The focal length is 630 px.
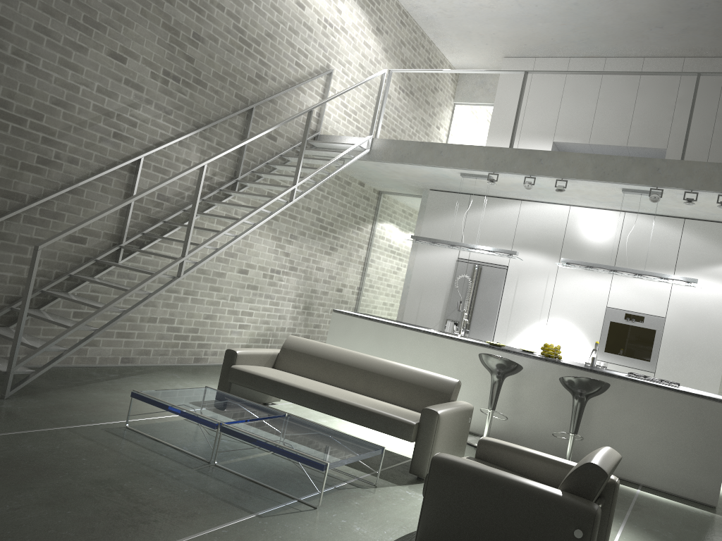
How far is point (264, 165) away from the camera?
7945 millimetres

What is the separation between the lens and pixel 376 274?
10489mm

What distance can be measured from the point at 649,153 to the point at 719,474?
6228 millimetres

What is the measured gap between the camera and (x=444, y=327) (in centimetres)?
907

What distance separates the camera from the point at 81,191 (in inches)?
227

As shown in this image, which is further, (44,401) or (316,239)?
(316,239)

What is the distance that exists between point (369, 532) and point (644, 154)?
916 centimetres

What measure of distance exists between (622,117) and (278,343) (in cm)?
672

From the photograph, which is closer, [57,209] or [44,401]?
[44,401]

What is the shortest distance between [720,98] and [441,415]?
8.05 m

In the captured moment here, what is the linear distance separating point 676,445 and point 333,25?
670 cm

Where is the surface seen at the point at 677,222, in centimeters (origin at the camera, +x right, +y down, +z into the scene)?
(397, -60, 784)

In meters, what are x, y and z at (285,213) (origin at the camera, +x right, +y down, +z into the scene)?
(-1.03, -0.77, 8.47)

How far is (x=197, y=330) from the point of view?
7.39 metres

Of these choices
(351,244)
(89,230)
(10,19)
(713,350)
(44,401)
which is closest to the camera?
(44,401)

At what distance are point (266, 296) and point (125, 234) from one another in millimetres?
2587

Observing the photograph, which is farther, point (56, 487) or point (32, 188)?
point (32, 188)

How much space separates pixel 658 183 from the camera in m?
6.61

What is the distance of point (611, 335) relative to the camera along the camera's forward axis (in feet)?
26.3

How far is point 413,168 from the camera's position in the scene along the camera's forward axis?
326 inches

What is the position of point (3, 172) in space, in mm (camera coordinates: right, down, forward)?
(-2926, -799, 5113)

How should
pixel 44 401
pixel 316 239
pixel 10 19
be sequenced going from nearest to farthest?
pixel 44 401
pixel 10 19
pixel 316 239

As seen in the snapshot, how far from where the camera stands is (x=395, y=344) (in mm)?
7368
